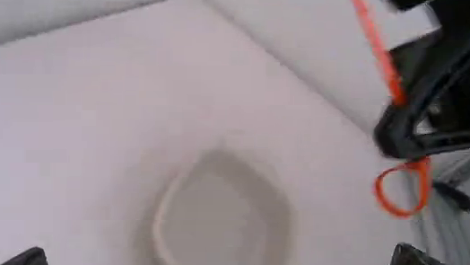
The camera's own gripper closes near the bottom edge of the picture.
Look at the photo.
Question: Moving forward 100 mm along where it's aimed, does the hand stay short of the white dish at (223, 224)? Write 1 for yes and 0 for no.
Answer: 1

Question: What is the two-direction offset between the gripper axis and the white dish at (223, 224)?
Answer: right 5 mm; down 188 mm

